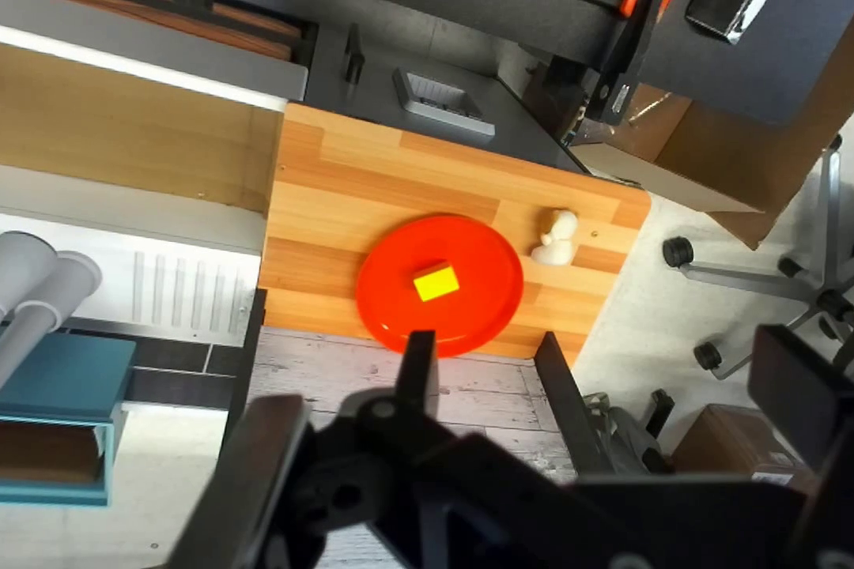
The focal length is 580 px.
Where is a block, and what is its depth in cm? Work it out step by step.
Pixel: (436, 283)
Opposite edges: (417, 292), (455, 276)
Size in pixels = sqrt((455 - 417)**2 + (292 - 276)**2) = 41 px
Physical size ~ 4.4 cm
Distance = focal length * physical size / size in pixels = 580 * 4.4 / 41 = 62.2 cm
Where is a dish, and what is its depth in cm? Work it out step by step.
Pixel: (483, 252)
Opposite edges: (355, 275), (522, 294)
Size in pixels = sqrt((522 - 355)**2 + (294 - 275)**2) = 168 px
Physical size ~ 18.5 cm
Distance = focal length * physical size / size in pixels = 580 * 18.5 / 168 = 63.9 cm
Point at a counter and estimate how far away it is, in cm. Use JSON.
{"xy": [332, 190], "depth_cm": 56.6}
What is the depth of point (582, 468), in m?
0.600
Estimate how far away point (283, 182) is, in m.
0.552
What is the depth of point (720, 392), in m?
1.703
